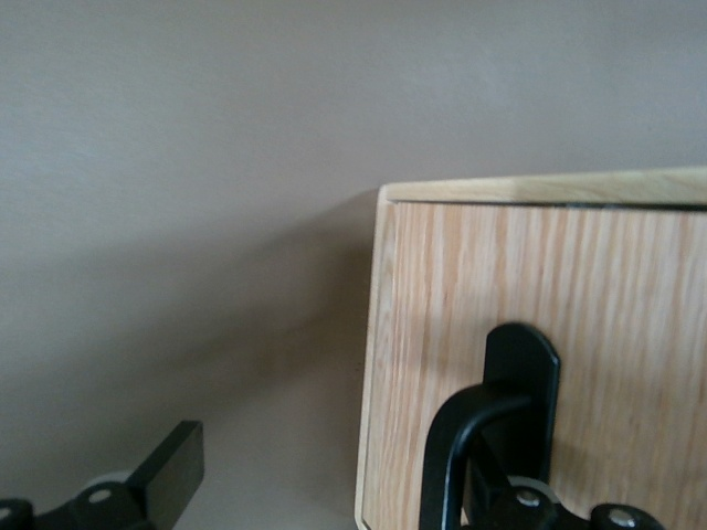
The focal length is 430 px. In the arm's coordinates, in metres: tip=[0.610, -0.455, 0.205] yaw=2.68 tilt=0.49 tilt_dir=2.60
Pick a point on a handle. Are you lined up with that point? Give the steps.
Handle: at (447, 453)
Going straight down, the gripper lands at: (217, 290)
Gap right in the picture ≈ 0.046 m
Gap up in the picture ≈ -0.024 m
Picture right, in the arm's axes = (cos(yaw), sin(yaw)) = (cos(2.68), sin(2.68)) = (-0.895, 0.445)
Picture up, in the arm's axes = (-sin(yaw), cos(yaw)) = (-0.445, -0.895)
Move = gap right × picture right + gap up × picture up = 0.046 × (-0.895, 0.445) + (-0.024) × (-0.445, -0.895) = (-0.030, 0.042) m
Goal = tip + move = (0.610, -0.455) + (-0.030, 0.042) = (0.580, -0.413) m
Length of the move = √((-0.030)² + 0.042²) = 0.052 m
Lined up (within 0.02 m)? 0.052 ≥ 0.02, so no
